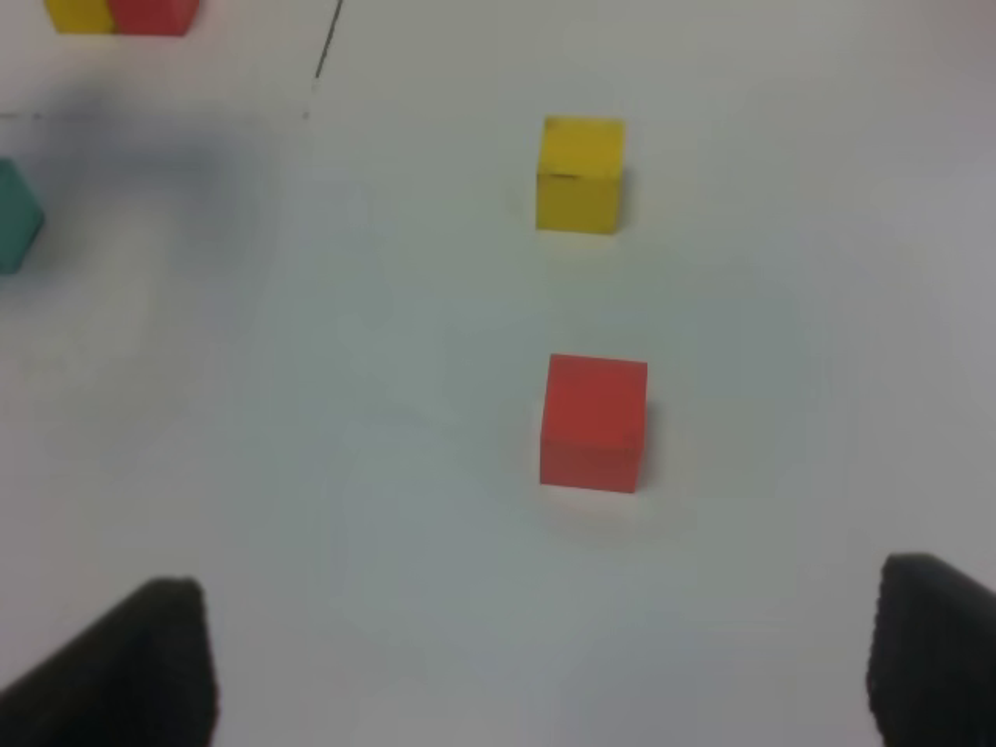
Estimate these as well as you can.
The yellow cube at x=579, y=178 within 30 cm of the fingers' ends? Answer yes or no.

No.

How far ahead along the tool axis is the teal cube at x=22, y=218 from the TCP in centimetres?

37.9 cm.

If I wanted my jaws lined up with the teal cube at x=22, y=218, how far would I slide sideways in centimetres?

Left by 23.0 cm.

How far do the arm's fingertips sit from the red block at x=596, y=396 in centimetres?

26.0 cm.

